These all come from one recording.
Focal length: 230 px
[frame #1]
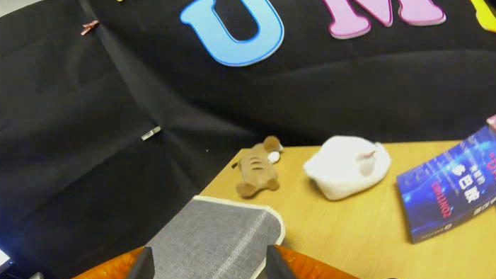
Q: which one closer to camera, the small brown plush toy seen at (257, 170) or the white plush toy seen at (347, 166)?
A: the white plush toy
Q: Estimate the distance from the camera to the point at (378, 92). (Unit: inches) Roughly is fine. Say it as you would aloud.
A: twenty-two inches
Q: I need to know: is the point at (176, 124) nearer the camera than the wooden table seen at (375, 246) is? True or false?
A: false
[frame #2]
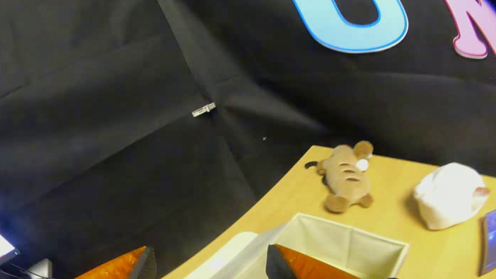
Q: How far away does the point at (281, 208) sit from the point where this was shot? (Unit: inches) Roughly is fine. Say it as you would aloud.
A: twenty-three inches
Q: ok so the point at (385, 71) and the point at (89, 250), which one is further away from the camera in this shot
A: the point at (89, 250)
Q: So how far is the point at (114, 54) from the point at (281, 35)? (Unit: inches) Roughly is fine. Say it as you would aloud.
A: twenty-three inches
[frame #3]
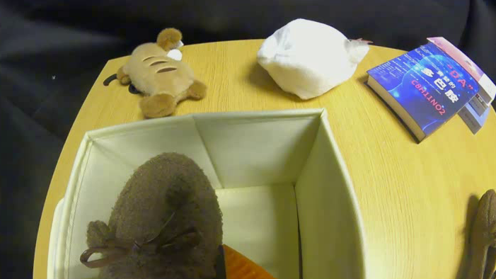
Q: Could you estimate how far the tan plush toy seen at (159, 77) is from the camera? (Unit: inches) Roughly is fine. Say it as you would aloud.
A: fourteen inches
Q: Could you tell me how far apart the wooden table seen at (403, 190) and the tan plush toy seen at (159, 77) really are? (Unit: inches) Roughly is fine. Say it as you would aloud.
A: seventeen inches
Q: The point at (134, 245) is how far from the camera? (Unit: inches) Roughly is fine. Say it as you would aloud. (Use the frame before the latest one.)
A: twenty-nine inches
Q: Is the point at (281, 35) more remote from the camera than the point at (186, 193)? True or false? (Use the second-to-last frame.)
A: false
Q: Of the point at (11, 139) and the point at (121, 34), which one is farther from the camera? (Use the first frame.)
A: the point at (121, 34)
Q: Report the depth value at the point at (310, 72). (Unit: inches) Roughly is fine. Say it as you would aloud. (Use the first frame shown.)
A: twenty-five inches
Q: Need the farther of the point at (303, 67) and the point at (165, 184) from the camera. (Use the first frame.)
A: the point at (165, 184)
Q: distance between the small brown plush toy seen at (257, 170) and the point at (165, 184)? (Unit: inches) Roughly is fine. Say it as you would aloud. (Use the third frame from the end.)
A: twenty-four inches
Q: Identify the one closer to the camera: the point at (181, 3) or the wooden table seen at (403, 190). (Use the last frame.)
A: the wooden table seen at (403, 190)
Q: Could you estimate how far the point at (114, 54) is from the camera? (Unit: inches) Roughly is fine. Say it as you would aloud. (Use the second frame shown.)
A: twenty-seven inches
